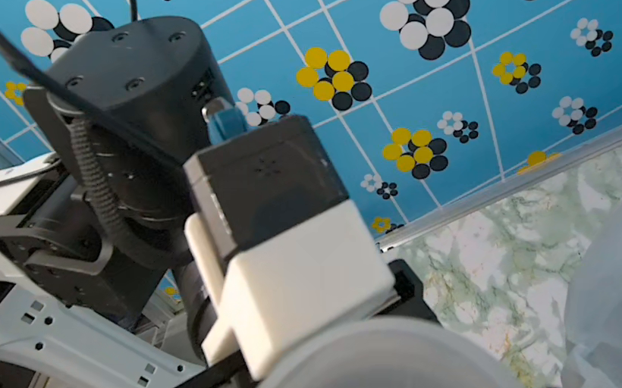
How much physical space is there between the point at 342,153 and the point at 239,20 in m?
0.223

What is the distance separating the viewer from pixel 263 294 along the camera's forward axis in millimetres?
102

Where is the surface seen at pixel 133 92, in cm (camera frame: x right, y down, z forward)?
(-6.0, -3.4, 18.2)

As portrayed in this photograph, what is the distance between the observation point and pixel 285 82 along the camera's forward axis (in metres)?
0.644

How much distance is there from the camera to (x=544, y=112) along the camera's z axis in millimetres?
659

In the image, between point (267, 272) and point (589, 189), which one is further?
point (589, 189)

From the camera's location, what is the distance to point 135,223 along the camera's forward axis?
8.61 inches

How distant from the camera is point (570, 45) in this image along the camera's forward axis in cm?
59.7

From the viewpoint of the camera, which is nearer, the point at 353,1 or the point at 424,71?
the point at 353,1

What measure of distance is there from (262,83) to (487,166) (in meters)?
0.340

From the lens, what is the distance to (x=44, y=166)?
11.87 inches

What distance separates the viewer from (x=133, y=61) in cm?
19.6

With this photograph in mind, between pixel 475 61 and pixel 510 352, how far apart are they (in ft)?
1.061

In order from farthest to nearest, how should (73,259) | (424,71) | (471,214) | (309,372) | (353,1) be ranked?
(471,214)
(424,71)
(353,1)
(73,259)
(309,372)

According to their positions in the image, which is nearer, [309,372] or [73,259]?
[309,372]

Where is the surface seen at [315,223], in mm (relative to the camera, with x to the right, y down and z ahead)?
(2, 5, 109)

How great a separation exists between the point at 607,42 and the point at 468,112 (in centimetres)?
19.2

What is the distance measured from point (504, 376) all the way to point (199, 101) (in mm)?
143

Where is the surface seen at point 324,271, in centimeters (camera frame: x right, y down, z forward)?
(0.4, 1.4, 10.5)

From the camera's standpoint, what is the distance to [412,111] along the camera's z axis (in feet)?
2.184

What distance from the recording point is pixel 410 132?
686 mm

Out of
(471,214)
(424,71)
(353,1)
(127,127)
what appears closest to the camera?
(127,127)

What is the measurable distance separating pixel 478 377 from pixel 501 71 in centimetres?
61.3
